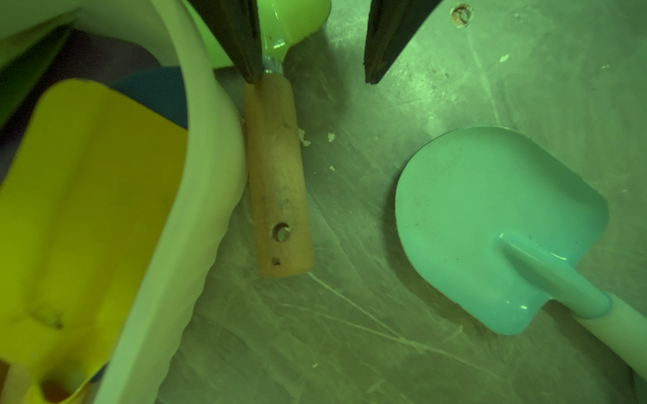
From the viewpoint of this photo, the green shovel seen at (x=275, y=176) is 89 millimeters away.
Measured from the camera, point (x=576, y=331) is 114 millimeters away.
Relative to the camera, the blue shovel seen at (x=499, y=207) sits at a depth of 111 millimeters.
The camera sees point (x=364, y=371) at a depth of 122 millimeters.
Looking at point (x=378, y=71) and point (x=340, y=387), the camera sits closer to point (x=378, y=71).
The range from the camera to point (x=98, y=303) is 77 millimeters.
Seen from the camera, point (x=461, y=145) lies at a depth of 109 millimeters.
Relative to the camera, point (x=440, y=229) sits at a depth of 111 millimeters.
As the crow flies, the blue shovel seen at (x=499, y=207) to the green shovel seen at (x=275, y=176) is 108 millimeters.
